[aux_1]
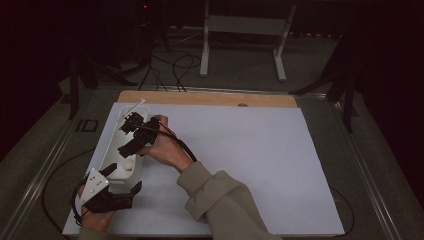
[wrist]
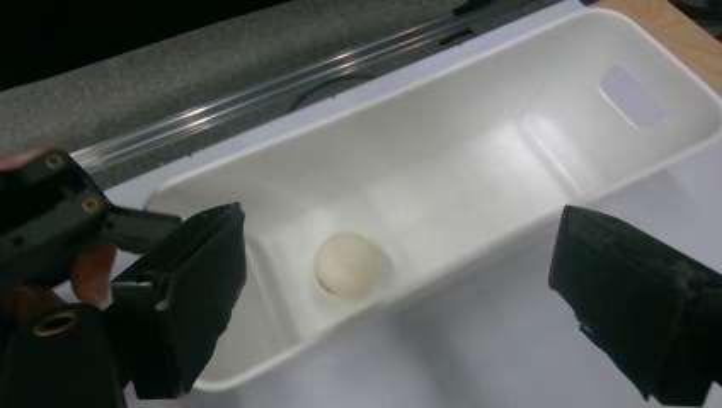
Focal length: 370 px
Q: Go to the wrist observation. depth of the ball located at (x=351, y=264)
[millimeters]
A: ~252 mm
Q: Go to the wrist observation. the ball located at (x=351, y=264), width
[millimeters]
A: ~51 mm
